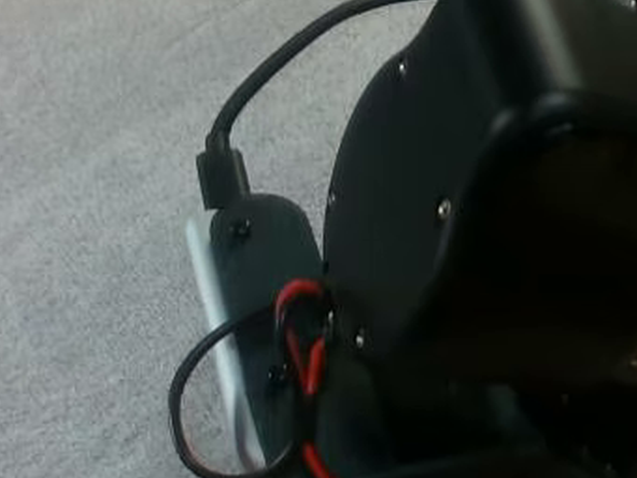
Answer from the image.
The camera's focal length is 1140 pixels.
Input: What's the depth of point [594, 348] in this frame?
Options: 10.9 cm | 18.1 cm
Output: 18.1 cm
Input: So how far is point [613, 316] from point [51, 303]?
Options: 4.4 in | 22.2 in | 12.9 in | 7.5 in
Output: 12.9 in
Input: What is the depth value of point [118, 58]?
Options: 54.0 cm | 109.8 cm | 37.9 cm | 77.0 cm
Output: 54.0 cm
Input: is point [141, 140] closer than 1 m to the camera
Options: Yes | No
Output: Yes
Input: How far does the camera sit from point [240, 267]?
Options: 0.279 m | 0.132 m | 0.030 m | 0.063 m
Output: 0.279 m
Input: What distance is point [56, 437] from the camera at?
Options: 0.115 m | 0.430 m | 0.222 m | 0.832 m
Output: 0.430 m
